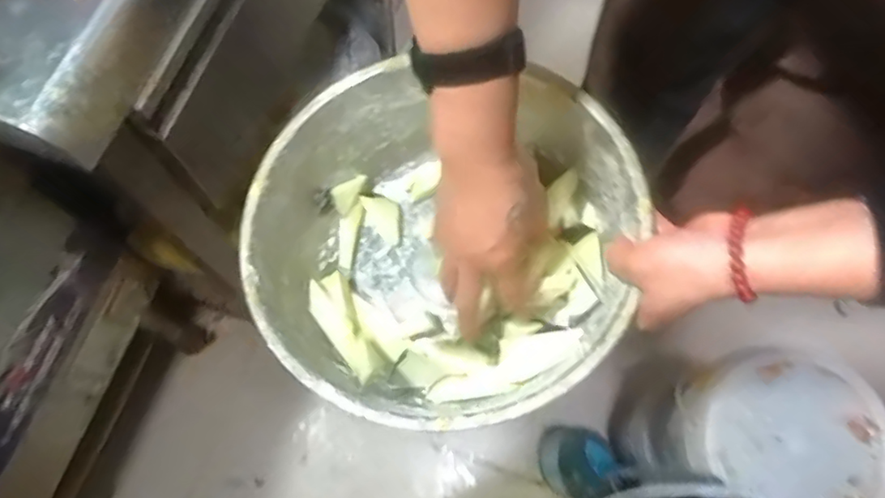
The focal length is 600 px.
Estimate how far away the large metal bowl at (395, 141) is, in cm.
49.8
